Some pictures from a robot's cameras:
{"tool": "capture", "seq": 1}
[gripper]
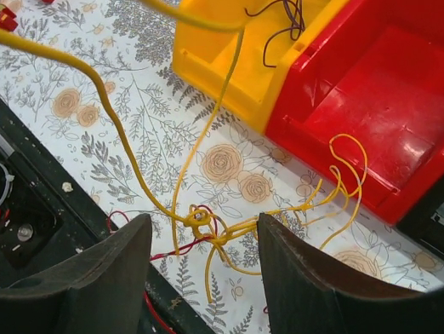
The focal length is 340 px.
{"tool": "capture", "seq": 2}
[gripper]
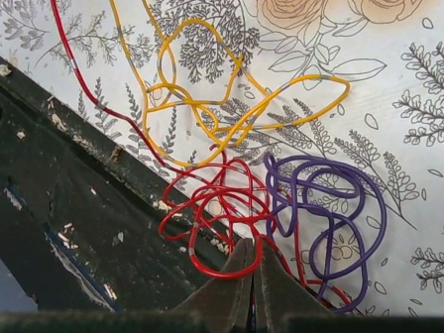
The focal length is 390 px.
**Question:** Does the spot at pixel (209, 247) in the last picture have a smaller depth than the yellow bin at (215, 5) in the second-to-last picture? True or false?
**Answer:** true

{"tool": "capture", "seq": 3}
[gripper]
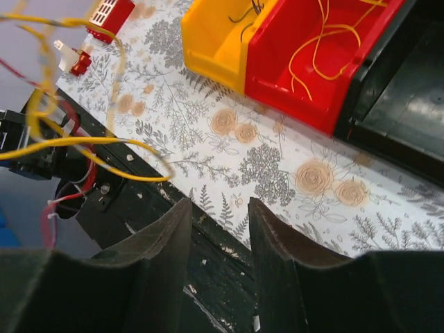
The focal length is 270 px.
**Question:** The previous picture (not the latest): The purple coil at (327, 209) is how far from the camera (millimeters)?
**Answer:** 147

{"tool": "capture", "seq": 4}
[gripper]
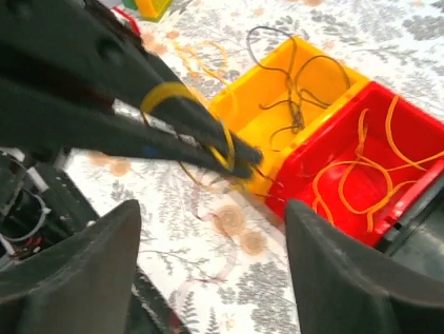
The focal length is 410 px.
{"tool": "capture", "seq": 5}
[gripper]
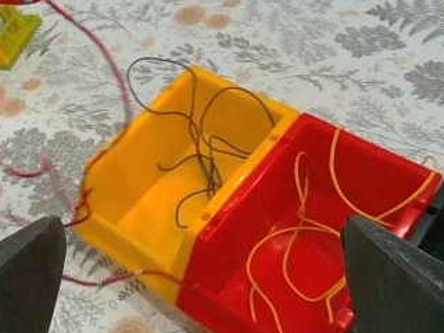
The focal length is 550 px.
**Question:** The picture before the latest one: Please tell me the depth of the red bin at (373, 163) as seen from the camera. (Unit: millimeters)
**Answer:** 489

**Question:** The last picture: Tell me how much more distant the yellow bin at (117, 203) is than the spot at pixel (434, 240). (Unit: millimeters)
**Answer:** 73

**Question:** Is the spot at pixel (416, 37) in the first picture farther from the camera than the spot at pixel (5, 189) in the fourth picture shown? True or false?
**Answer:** false

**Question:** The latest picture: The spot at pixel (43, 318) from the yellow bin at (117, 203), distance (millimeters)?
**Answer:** 362

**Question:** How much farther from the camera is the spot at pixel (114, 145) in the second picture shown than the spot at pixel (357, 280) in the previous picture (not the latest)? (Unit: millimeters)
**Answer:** 180

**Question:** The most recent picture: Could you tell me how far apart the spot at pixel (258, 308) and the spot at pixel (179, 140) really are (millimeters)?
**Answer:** 174

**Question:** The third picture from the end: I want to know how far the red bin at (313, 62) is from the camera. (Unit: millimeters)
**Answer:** 339

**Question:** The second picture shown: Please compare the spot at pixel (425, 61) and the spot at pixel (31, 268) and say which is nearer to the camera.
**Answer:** spot at pixel (425, 61)

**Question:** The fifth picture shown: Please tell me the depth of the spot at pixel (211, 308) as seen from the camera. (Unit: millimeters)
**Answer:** 397

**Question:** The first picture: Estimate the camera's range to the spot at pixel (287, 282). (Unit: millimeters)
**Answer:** 91

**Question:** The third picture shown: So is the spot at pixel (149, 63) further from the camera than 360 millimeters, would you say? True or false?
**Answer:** true

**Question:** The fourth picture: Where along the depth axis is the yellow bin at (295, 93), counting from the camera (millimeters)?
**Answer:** 552

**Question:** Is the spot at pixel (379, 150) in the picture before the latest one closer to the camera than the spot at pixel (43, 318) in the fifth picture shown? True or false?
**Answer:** false

